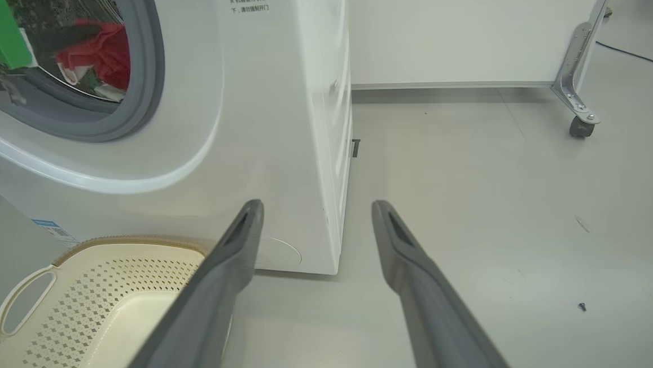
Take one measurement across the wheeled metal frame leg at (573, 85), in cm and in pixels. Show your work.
Real size ≈ 23.1 cm
Opposite edges: (571, 39), (577, 136)
Size in the image = √((577 − 571)² + (136 − 39)²) = 97 px
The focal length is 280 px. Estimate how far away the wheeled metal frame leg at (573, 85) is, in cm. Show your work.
Depth = focal length × real size / size in the image = 280 × 23.1 / 97 = 66.7 cm
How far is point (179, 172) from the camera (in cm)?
33.6
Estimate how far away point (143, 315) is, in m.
0.467
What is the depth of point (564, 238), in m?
0.476
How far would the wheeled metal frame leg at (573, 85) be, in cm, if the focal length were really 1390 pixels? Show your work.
Depth = focal length × real size / size in the image = 1390 × 23.1 / 97 = 331.0 cm
